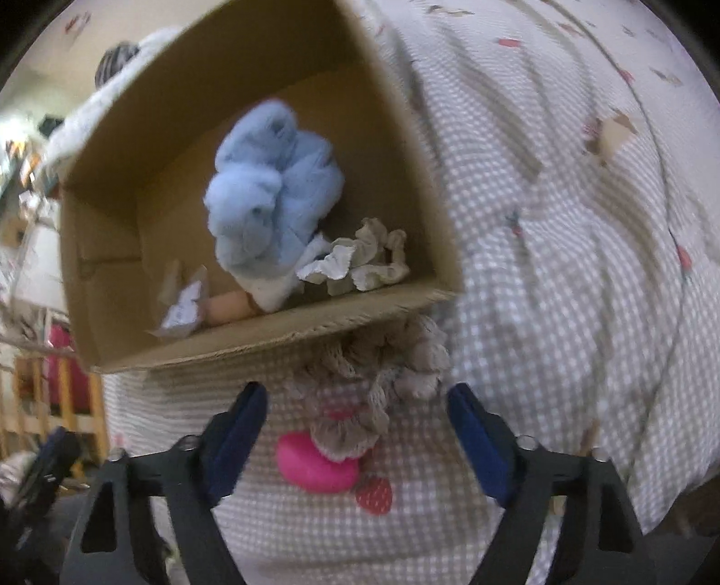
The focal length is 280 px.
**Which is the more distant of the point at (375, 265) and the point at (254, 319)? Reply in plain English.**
The point at (254, 319).

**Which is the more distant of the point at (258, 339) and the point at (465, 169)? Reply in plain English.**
The point at (465, 169).

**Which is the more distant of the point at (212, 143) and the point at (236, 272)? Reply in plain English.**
The point at (212, 143).

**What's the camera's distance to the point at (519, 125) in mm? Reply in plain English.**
Depth: 143 millimetres.

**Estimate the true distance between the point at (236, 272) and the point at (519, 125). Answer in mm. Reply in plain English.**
Roughly 203 millimetres in a straight line.

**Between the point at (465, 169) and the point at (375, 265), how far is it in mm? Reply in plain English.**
88 millimetres

